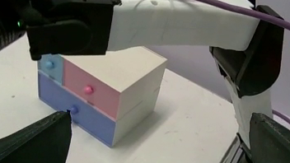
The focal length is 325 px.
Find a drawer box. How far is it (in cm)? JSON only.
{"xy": [106, 93], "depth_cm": 63.3}
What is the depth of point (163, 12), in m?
0.330
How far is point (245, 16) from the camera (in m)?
0.367
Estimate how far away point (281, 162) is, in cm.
10.6
